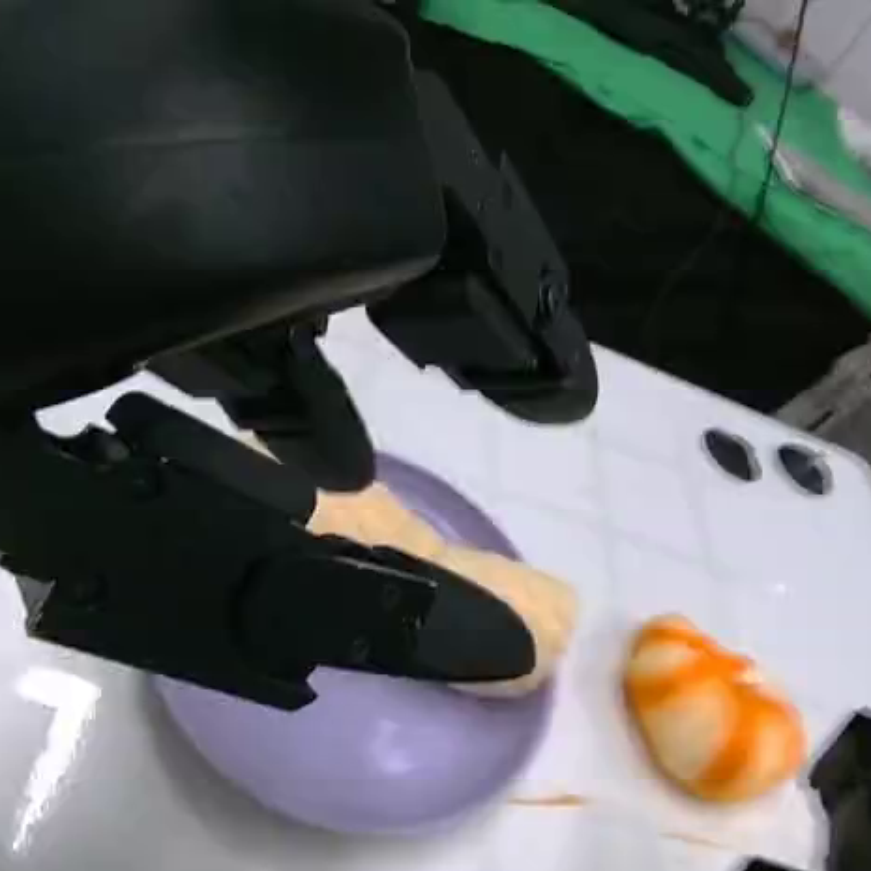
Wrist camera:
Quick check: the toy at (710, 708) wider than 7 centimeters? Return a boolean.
True
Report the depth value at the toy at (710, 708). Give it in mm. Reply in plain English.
The distance from the camera to the toy at (710, 708) is 370 millimeters.
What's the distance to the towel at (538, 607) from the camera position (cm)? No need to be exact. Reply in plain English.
The z-distance from the camera to the towel at (538, 607) is 36 centimeters.
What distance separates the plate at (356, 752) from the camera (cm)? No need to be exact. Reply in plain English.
The z-distance from the camera to the plate at (356, 752) is 32 centimeters.
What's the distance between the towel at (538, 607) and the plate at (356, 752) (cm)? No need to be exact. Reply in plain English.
The direct distance between the towel at (538, 607) and the plate at (356, 752) works out to 11 centimeters.
